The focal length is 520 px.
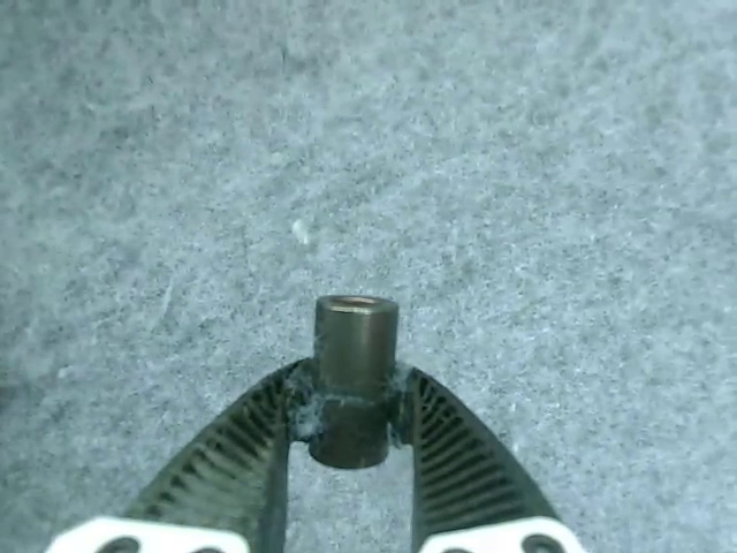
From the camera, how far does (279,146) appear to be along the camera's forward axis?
0.615 ft

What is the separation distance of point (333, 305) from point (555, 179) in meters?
0.11

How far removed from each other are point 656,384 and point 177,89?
19.6 cm

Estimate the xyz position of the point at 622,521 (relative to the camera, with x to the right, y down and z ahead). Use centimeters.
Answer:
(7.8, 7.9, 16.8)

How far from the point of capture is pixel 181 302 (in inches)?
7.37

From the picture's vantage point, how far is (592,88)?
0.18 meters

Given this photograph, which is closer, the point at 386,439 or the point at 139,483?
the point at 386,439

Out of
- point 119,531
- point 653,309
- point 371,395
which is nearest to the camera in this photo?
point 119,531

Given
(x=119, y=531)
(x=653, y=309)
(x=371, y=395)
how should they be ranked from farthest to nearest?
(x=653, y=309)
(x=371, y=395)
(x=119, y=531)

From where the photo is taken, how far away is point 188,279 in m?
0.19

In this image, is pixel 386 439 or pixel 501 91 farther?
pixel 501 91

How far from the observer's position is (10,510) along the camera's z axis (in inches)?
7.46

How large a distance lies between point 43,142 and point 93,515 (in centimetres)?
13.9

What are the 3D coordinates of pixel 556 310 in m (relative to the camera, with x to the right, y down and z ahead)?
(0.059, 0.011, 0.174)

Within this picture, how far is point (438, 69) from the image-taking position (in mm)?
184

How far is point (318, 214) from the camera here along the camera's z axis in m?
0.18

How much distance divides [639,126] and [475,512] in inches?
5.81

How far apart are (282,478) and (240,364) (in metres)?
0.10

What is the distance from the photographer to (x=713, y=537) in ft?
0.54

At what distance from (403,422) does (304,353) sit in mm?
78

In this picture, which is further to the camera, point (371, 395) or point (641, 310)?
point (641, 310)

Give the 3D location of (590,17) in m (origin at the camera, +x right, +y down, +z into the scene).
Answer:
(0.072, -0.090, 0.180)

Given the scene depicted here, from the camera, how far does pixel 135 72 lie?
19.5 centimetres
